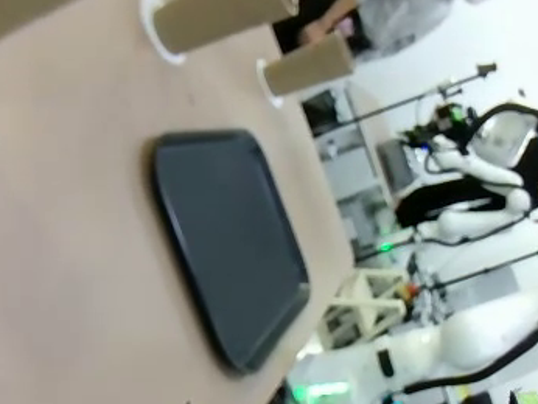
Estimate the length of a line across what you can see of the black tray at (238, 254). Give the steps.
Actual size ≈ 26.5 cm
Edge pixels: (193, 132), (274, 347)
Size in pixels = √((274 − 193)² + (347 − 132)²) = 230 px
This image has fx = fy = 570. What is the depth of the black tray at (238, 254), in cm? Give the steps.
Distance from the camera = focal length × actual size ÷ size in pixels = 570 × 26.5 ÷ 230 = 65.7 cm
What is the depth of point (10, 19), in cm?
23.0
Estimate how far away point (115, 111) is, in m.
0.503
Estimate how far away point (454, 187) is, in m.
2.443
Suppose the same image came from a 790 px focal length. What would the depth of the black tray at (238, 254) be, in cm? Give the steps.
Distance from the camera = focal length × actual size ÷ size in pixels = 790 × 26.5 ÷ 230 = 91.0 cm
